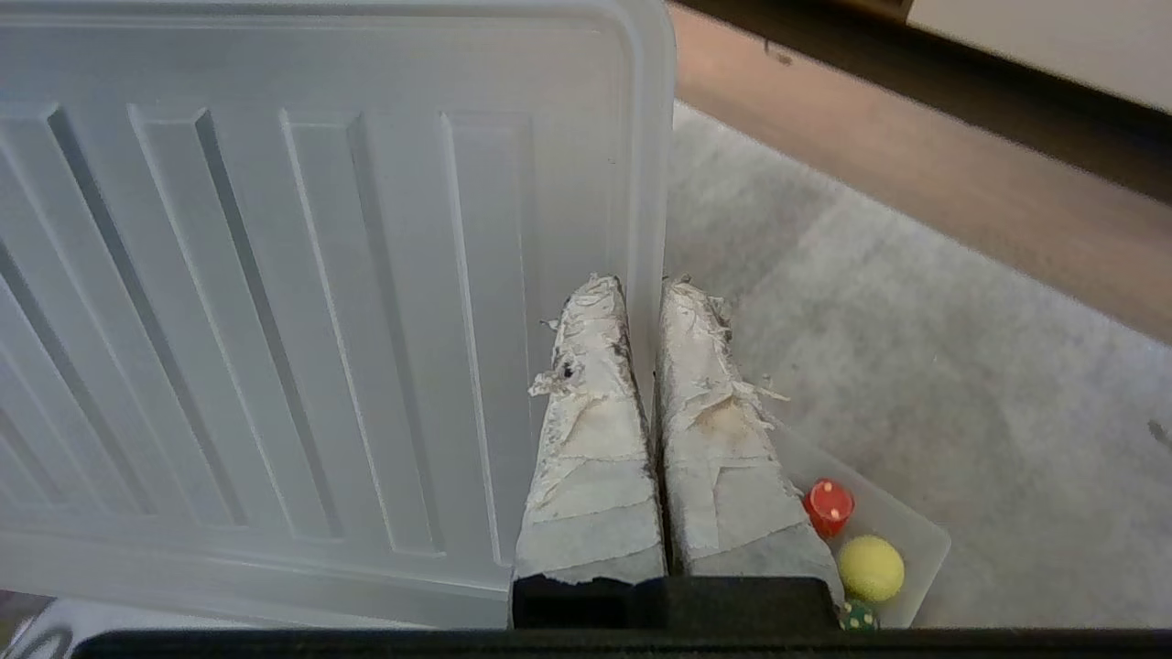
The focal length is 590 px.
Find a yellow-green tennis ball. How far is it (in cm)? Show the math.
Position in the image: (868, 559)
Edges: (871, 535), (871, 600)
Span in pixels = 600 − 535 = 65 px
Actual span ≈ 6.6 cm
Depth = focal length × actual span / span in pixels = 590 × 6.6 / 65 = 59.9 cm
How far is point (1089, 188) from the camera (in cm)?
102.7
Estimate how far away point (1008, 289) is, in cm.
90.2
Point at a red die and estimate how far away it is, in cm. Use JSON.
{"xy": [828, 502], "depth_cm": 66.4}
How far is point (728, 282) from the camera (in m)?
0.913
